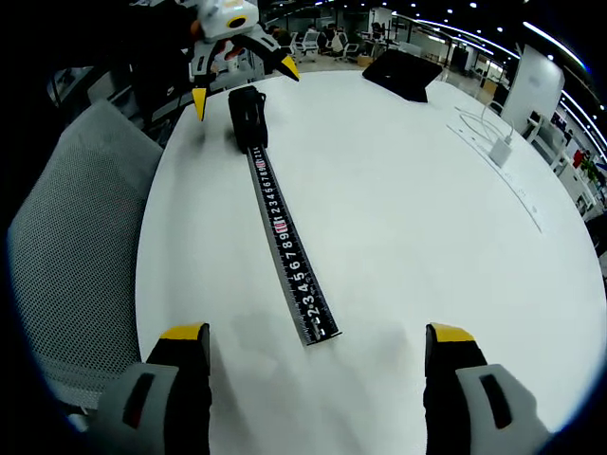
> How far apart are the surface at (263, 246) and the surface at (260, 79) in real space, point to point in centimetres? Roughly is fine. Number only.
107
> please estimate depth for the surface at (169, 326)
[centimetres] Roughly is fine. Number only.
14
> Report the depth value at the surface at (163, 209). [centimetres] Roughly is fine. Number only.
21
